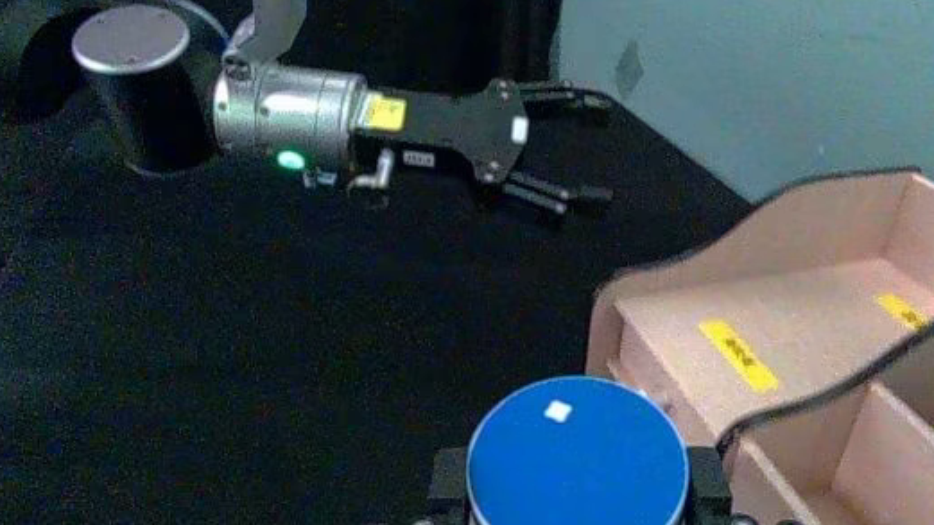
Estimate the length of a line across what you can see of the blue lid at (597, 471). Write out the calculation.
Real span ≈ 4.6 cm
Edges: (468, 471), (687, 471)
Span in the image = 687 - 468 = 219 px
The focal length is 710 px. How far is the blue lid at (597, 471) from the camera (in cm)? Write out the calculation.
Distance from the camera = focal length · real span / span in the image = 710 · 4.6 / 219 = 14.9 cm
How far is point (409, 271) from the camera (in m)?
0.52
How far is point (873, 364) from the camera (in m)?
0.28
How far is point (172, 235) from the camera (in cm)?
54.7
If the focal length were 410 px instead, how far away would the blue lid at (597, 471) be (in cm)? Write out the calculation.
Distance from the camera = focal length · real span / span in the image = 410 · 4.6 / 219 = 8.6 cm
